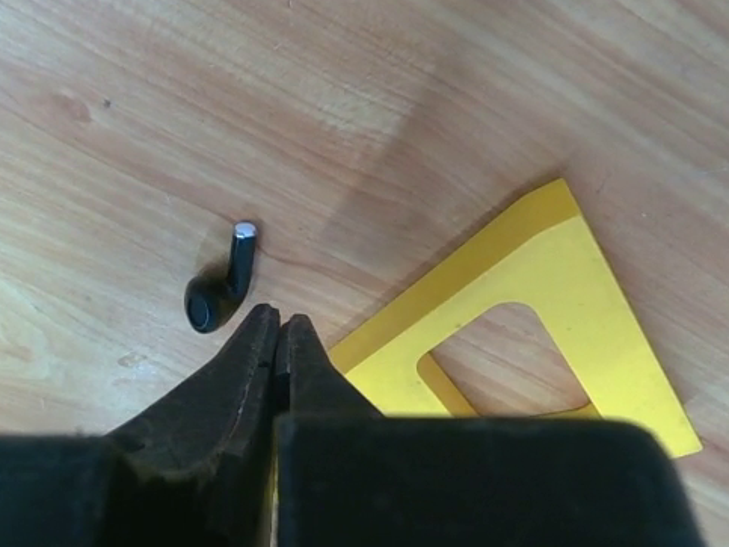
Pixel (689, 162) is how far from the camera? Pixel (689, 162) sits about 15.3 centimetres away.
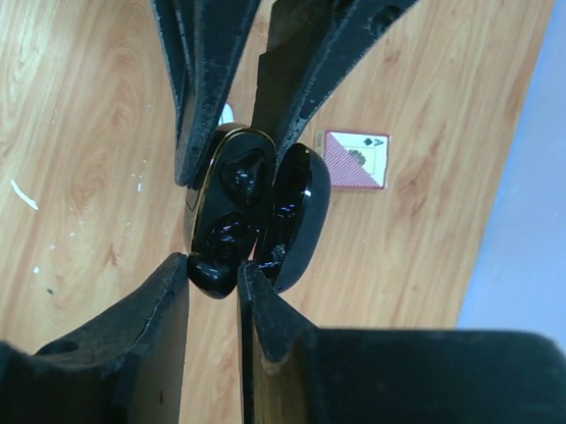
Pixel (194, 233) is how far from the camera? Pixel (194, 233) sits about 14.7 centimetres away.
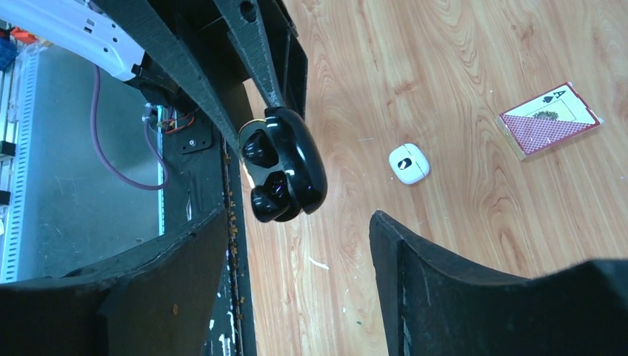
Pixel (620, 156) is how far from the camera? Pixel (620, 156) sits about 38.4 centimetres away.
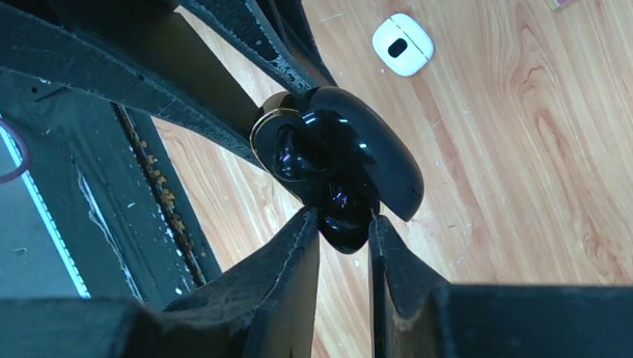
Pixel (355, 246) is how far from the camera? Pixel (355, 246) sits about 14.6 centimetres away.
